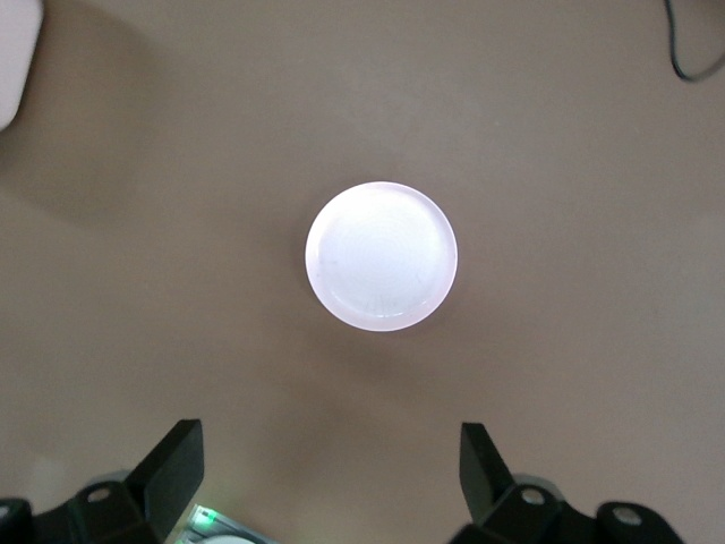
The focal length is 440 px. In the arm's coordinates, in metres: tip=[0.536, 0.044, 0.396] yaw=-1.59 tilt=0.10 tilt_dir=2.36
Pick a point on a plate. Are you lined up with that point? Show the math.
Plate: pixel (381, 254)
Going straight down, the gripper lands at: (375, 262)
Error right in the picture ≈ 0.007 m
Error up in the picture ≈ 0.010 m
Picture right, in the arm's axes = (cos(yaw), sin(yaw)) = (cos(-1.59), sin(-1.59)) = (-0.019, -1.000)
Picture up, in the arm's axes = (-sin(yaw), cos(yaw)) = (1.000, -0.019)
Move = error right · picture right + error up · picture up = 0.007 · (-0.019, -1.000) + 0.010 · (1.000, -0.019) = (0.010, -0.007) m
Goal = tip + move = (0.536, 0.044) + (0.010, -0.007) = (0.546, 0.037) m
Length of the move = √(0.010² + (-0.007)²) = 0.012 m
Lined up (within 0.02 m)? 0.012 < 0.02, so yes
